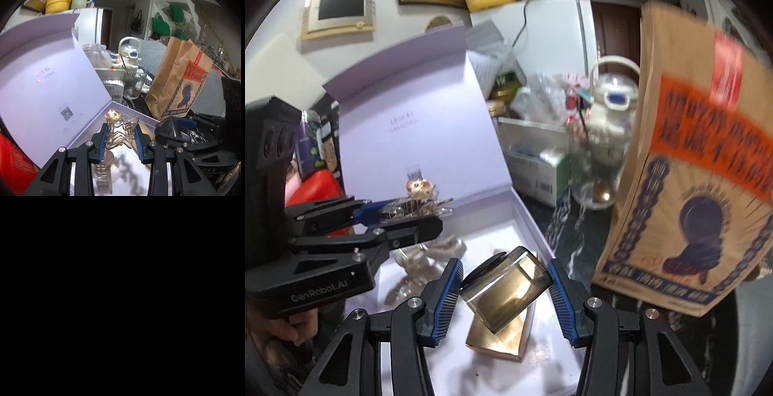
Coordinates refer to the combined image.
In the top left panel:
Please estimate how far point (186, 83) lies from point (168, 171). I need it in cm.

~21.6 cm

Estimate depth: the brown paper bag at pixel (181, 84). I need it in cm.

~17.9 cm

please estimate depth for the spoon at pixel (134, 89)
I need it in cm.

~32.8 cm

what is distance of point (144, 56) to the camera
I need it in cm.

~61.8 cm

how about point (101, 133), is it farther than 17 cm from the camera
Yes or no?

No

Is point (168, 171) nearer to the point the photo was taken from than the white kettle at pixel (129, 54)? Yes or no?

Yes

